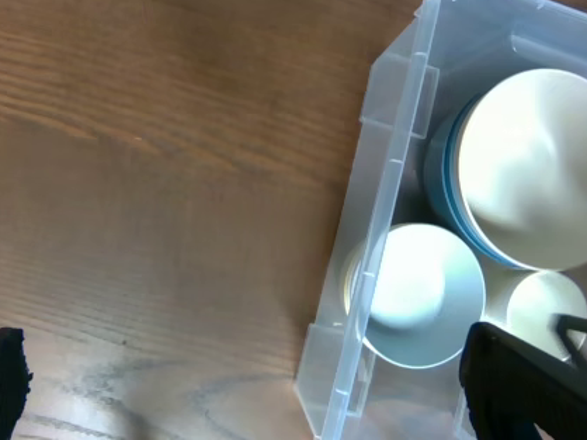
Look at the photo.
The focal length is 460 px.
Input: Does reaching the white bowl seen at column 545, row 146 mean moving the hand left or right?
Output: right
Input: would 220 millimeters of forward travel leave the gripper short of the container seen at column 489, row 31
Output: yep
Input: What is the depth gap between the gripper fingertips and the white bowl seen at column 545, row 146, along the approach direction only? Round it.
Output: approximately 32 centimeters
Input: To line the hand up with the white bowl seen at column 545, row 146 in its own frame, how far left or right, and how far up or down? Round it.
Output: right 29 centimeters / down 8 centimeters
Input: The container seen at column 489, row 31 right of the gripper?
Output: yep
